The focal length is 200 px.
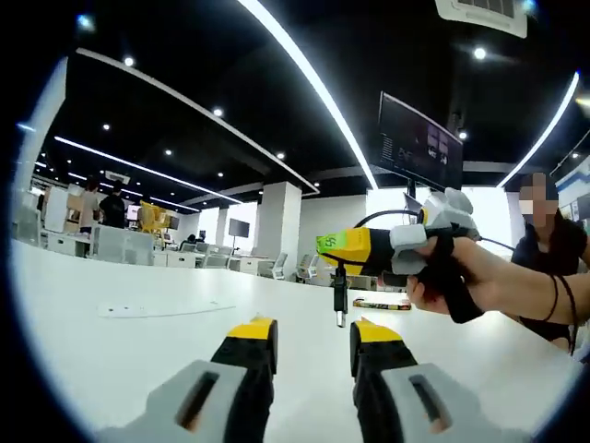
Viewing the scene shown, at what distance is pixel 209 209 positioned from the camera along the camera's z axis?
5986 millimetres

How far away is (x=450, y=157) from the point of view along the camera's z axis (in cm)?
75.8

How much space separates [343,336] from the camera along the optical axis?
265mm

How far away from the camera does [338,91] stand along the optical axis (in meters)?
2.10

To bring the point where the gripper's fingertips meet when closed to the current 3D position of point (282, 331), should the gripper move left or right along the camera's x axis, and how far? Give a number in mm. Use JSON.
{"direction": "left", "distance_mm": 40}

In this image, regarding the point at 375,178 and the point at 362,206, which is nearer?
the point at 375,178

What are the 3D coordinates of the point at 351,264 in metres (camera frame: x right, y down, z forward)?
(0.040, 0.035, 0.179)

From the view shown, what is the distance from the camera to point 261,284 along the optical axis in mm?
695

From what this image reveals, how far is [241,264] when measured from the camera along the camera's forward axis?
9.119ft

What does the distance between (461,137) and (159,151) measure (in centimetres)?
594.4

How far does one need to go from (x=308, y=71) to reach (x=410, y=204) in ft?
5.29

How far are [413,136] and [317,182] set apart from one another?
4285 mm

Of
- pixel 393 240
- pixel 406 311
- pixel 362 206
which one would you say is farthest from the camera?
pixel 362 206

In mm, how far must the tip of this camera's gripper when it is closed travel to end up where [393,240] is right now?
90

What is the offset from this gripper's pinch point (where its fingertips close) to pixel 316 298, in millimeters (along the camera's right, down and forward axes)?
(23, 157, 414)

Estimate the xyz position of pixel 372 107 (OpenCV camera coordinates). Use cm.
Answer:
(90.7, -171.7, 230.1)

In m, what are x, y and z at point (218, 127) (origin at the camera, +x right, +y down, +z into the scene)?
(-1.610, -1.742, 2.809)

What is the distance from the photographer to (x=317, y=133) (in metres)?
3.10

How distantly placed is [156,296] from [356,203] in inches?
204.99

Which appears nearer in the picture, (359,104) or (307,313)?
(307,313)

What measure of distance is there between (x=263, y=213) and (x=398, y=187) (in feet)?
11.42

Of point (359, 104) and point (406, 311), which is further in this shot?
point (359, 104)

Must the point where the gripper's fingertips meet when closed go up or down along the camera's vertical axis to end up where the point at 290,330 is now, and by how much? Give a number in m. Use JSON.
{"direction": "down", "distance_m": 0.116}

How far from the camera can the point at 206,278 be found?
0.66 meters

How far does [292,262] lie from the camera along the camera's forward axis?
14.807 feet

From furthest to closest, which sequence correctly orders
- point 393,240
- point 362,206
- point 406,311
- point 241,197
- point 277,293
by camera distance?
point 241,197 > point 362,206 > point 277,293 > point 406,311 > point 393,240

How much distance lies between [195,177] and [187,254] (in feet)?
11.88
